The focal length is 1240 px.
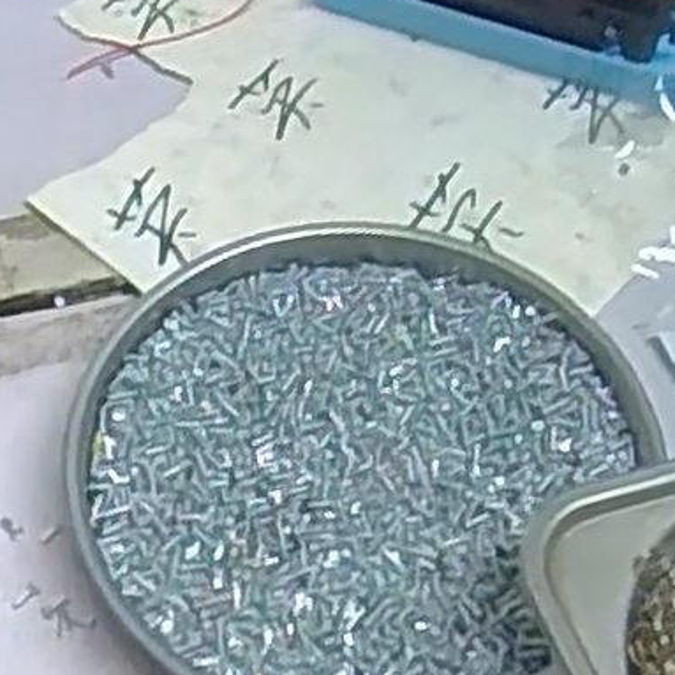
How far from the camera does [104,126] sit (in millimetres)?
386

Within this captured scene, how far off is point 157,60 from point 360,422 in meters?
0.16

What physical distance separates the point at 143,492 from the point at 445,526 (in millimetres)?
72

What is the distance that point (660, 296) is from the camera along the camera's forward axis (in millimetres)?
360

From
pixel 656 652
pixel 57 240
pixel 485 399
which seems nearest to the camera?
pixel 656 652

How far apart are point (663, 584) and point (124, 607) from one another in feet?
0.38

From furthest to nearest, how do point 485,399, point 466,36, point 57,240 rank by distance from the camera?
point 466,36 > point 57,240 > point 485,399

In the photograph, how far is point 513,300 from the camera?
1.086 ft

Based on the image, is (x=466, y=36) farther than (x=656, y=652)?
Yes

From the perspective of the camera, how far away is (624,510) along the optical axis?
267 mm

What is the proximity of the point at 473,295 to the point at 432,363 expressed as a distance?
23 millimetres

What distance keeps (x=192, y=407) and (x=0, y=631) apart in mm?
68

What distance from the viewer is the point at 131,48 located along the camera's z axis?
41.1 cm

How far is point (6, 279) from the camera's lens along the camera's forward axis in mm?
344

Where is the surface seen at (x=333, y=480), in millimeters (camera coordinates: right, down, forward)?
(-1, 35, 309)

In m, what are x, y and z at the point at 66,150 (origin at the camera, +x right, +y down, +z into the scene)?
(-0.083, -0.057, 0.377)

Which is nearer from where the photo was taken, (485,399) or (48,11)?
(485,399)

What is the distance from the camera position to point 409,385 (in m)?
0.32

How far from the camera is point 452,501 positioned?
30.5 centimetres

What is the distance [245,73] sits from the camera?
0.41m

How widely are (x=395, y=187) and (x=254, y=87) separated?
64 mm

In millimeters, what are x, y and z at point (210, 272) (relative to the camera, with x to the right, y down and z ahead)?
(-34, -17, 330)

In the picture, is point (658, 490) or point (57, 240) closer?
point (658, 490)
